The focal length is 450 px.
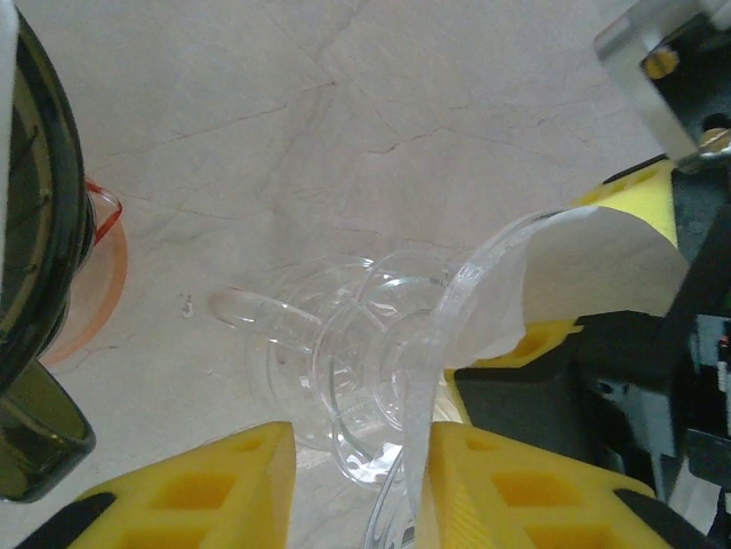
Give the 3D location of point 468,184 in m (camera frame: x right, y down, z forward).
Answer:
(0.078, -0.064, 0.316)

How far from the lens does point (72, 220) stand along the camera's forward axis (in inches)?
3.01

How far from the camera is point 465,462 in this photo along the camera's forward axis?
7.2 cm

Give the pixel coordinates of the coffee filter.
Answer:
[581,275]

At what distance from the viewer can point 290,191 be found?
0.261m

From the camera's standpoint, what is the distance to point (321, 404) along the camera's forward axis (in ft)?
0.861

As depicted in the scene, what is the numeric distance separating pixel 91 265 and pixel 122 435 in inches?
3.32

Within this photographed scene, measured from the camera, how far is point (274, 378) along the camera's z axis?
0.252 metres

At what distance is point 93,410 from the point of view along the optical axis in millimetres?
214

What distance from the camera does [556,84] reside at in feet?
1.180

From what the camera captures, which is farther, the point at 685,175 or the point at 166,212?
the point at 166,212

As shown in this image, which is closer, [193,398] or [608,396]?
[608,396]

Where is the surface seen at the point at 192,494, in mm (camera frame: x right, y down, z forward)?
(-26, 34, 70)

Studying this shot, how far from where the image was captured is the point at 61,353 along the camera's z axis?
0.209m

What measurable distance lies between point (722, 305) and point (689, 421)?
0.028m

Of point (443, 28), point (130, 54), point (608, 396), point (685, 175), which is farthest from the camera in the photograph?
point (443, 28)

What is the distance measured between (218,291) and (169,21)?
0.147 metres

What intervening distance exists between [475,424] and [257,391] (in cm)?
14.4
